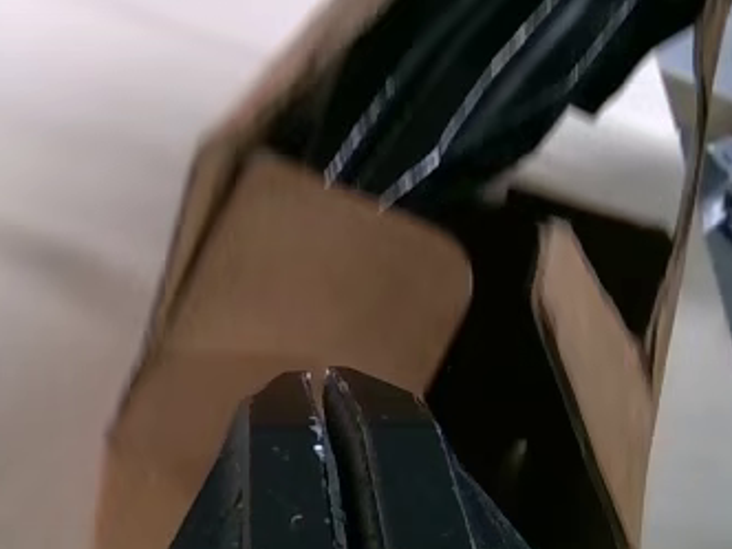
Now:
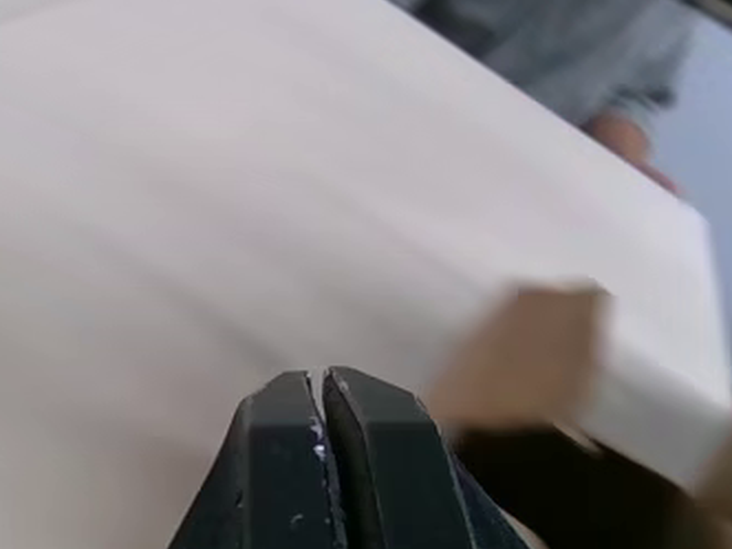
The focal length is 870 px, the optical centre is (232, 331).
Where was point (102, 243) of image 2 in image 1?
out of view
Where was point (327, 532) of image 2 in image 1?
on the gripper
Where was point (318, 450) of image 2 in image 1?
on the gripper
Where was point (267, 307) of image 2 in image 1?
[35, 124]
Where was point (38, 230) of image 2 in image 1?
out of view
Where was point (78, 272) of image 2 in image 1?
out of view
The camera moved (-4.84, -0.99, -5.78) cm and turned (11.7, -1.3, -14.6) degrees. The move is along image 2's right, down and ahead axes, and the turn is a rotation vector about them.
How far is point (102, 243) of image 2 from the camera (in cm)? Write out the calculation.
Same point in image 1: out of view, so can't triangulate
Depth ≈ 27.2 cm
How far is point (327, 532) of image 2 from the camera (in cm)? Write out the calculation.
Same point in image 1: it moves with the camera, so can't triangulate
Depth ≈ 6.5 cm
